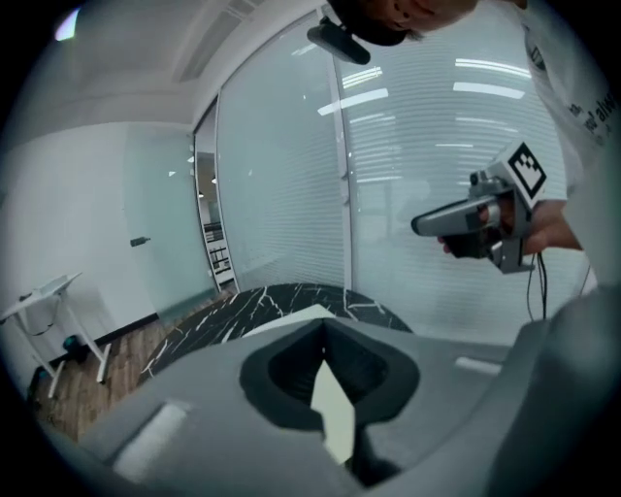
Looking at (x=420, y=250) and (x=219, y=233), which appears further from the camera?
(x=219, y=233)

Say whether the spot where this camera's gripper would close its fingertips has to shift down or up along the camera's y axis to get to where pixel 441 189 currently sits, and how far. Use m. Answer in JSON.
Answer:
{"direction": "up", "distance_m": 0.234}

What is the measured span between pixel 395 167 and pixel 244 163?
857 mm

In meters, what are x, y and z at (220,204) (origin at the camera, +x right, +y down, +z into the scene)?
(-0.799, -0.360, 1.086)

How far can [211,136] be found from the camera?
1.49 metres

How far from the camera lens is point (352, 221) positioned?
54.3 cm

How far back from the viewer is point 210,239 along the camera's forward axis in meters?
2.04

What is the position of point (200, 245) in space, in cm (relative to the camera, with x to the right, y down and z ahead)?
(-152.9, -2.5, 165.7)

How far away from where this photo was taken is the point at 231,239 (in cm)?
111.0

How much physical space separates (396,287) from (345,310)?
215 mm

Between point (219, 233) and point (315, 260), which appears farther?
point (219, 233)

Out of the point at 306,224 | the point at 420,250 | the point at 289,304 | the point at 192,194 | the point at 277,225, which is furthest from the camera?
the point at 192,194

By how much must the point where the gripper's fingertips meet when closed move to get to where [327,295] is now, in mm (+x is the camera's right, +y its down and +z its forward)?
(43, 156, 502)

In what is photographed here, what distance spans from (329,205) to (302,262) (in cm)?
32.2

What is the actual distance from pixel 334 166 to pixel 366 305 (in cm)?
54.5

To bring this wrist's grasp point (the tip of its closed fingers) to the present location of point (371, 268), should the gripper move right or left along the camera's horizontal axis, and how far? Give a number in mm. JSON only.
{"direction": "right", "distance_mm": 211}

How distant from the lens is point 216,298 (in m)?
1.75

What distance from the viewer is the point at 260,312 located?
521 millimetres

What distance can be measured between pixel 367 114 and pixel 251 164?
0.67 m

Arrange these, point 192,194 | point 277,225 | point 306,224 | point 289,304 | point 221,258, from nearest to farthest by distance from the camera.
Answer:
1. point 289,304
2. point 306,224
3. point 277,225
4. point 192,194
5. point 221,258

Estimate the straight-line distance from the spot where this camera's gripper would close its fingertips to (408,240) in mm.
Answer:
472

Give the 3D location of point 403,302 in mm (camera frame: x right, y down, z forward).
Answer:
(347, 220, 511)

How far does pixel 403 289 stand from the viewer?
503 mm

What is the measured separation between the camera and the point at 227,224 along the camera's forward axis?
1093 millimetres

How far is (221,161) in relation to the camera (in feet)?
3.12

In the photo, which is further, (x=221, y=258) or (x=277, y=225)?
(x=221, y=258)

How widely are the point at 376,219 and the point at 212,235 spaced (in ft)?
8.30
